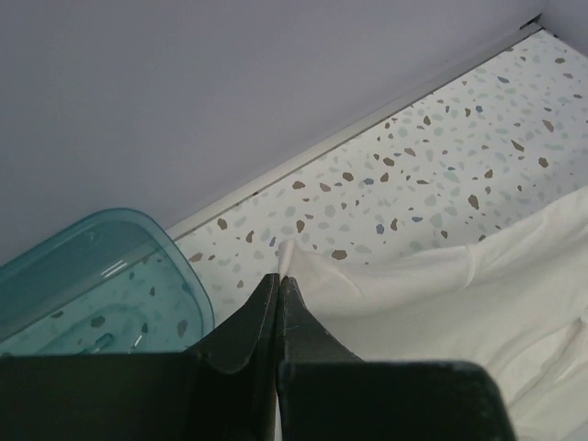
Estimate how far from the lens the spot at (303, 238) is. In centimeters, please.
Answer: Depth: 51.0 centimeters.
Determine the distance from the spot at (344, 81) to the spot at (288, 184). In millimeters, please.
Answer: About 169 millimeters.
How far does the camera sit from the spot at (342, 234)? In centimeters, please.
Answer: Around 51.0 centimeters.
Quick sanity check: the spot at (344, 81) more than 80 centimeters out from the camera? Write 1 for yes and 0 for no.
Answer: 0
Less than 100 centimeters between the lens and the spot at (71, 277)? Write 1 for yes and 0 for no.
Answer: 1
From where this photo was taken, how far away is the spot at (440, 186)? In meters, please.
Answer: 0.540 meters.
